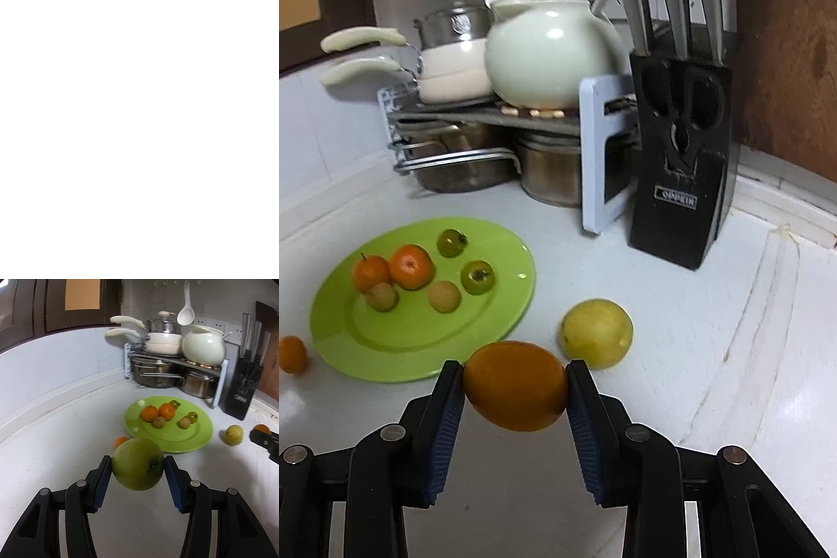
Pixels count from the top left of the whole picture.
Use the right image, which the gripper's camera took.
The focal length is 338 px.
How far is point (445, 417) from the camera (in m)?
0.086
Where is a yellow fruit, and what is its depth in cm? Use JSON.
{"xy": [596, 334], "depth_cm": 21.0}
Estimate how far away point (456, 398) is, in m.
0.100
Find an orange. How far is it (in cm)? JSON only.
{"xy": [517, 386], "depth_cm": 10.3}
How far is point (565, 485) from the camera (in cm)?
17.2
